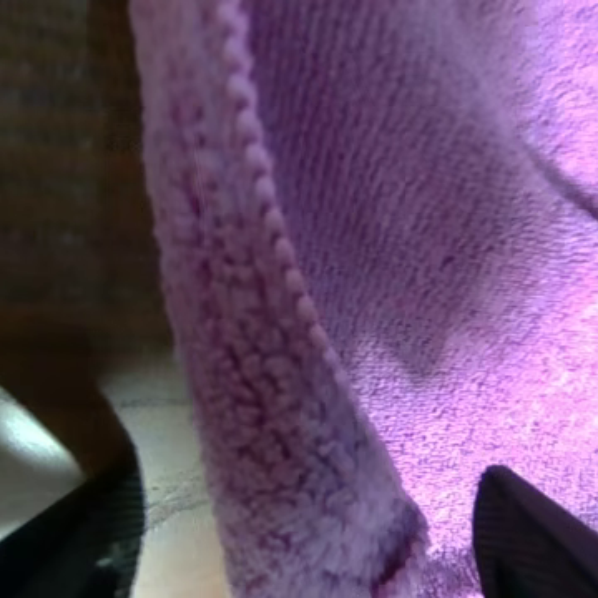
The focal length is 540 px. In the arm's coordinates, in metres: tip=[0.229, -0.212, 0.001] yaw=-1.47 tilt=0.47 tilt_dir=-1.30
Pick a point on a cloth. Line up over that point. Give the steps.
Cloth: at (489, 191)
Going straight down, the gripper lands at: (297, 491)
Offset right in the picture ≈ 0.038 m
Offset up in the picture ≈ 0.049 m
Picture right, in the arm's axes = (cos(yaw), sin(yaw)) = (cos(-1.47), sin(-1.47)) = (0.101, -0.995)
Picture up, in the arm's axes = (-sin(yaw), cos(yaw)) = (0.995, 0.101)
Move = offset right * picture right + offset up * picture up = 0.038 * (0.101, -0.995) + 0.049 * (0.995, 0.101) = (0.053, -0.033) m
Target = tip + move = (0.229, -0.212) + (0.053, -0.033) = (0.282, -0.245) m
Length of the move = sqrt(0.053^2 + (-0.033)^2) = 0.062 m
Lined up already (within 0.02 m)? 0.062 >= 0.02, so no
